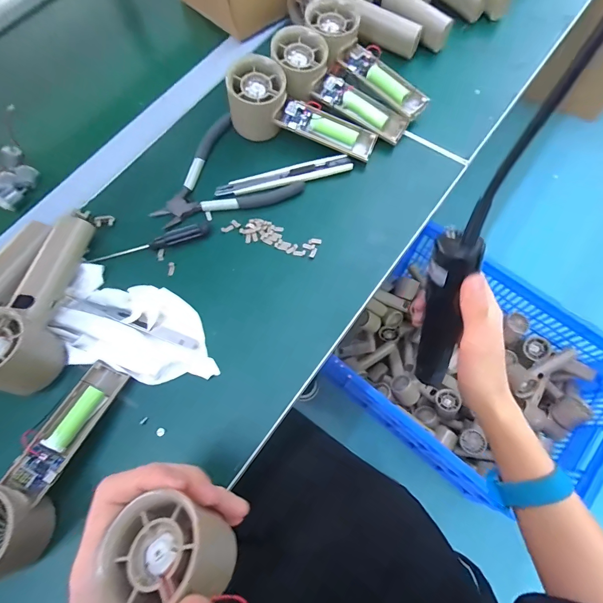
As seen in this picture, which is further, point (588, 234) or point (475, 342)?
point (588, 234)

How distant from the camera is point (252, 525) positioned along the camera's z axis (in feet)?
1.14

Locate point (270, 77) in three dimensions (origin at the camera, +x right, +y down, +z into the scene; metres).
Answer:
(-0.031, -0.224, 0.342)

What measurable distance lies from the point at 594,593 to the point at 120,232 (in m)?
0.51

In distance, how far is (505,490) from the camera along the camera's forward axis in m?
0.29

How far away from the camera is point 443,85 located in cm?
42.7

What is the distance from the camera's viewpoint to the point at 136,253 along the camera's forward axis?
12.98 inches

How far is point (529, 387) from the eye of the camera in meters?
0.77

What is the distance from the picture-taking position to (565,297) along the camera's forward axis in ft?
3.63

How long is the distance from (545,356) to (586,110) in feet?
2.89

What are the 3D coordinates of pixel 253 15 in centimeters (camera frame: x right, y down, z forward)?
(-5.9, -34.7, 41.6)

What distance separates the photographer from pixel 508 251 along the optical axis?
1126mm

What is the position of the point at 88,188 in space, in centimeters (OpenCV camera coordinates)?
(-24.2, -12.9, 38.8)

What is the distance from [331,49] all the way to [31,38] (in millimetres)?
405

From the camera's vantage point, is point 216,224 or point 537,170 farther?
point 537,170

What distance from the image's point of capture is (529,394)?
2.496 ft

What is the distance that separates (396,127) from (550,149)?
1.08 metres

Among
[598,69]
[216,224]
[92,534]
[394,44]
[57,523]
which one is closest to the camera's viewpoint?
[92,534]

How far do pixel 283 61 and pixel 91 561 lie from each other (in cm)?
42.3

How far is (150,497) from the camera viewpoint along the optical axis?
0.19 metres

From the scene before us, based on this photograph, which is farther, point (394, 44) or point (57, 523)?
point (394, 44)

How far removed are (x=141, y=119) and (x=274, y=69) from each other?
17.6 centimetres

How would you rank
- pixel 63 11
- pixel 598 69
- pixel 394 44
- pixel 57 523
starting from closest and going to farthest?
pixel 57 523, pixel 394 44, pixel 63 11, pixel 598 69
